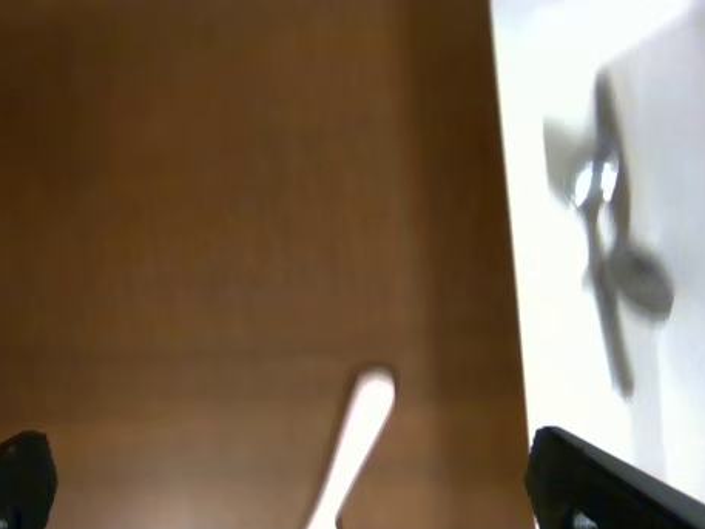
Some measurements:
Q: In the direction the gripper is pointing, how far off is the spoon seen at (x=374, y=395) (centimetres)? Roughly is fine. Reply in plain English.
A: Something like 17 cm.
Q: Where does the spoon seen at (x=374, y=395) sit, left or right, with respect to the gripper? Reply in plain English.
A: Confirmed: right.
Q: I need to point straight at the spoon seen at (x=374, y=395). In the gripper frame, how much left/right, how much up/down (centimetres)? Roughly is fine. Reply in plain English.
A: Go 5 cm right and 12 cm down.
